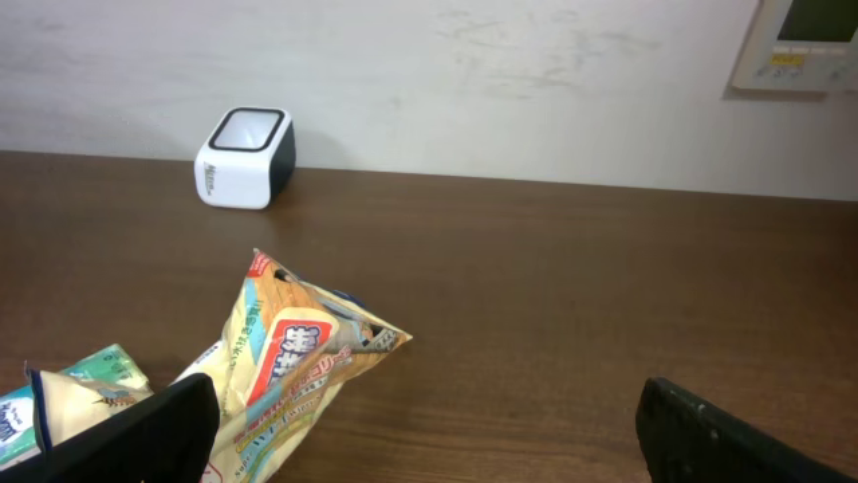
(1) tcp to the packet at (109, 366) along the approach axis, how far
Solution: Something like 139 millimeters.
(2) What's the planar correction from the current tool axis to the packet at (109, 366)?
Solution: You'd move 199 millimeters left and 113 millimeters down.
